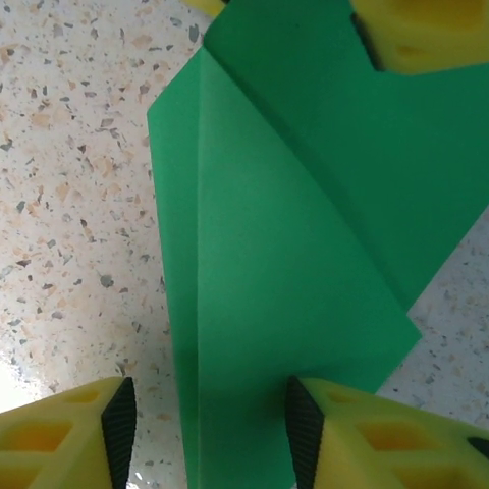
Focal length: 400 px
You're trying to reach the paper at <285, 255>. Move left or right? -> Right, I think.
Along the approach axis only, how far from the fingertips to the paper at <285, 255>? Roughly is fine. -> 2cm ahead.
